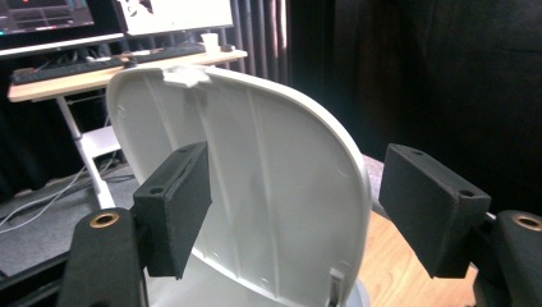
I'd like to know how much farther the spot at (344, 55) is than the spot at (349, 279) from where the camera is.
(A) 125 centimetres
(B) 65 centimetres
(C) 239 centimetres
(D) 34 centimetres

A

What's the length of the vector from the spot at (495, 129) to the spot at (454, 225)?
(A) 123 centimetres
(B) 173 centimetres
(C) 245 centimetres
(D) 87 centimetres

A

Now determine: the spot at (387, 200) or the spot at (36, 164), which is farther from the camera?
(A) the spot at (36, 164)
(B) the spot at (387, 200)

A

